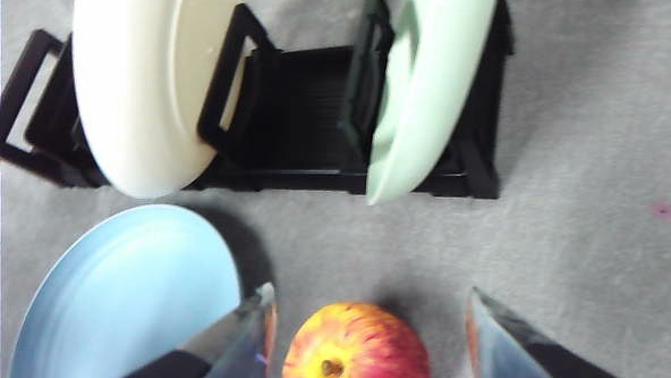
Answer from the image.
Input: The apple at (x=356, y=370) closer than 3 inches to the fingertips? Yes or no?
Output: No.
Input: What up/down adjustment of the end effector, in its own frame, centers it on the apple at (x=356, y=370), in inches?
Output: 3.4 inches down.
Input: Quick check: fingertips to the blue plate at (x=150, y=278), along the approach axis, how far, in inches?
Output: ~8.8 inches.
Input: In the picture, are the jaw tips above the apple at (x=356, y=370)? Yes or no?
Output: Yes.
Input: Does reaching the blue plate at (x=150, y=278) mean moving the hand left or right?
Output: Left.
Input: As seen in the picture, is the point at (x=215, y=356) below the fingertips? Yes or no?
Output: Yes.
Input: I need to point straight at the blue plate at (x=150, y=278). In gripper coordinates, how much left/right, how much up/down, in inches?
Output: 6.5 inches left, then 4.7 inches down.
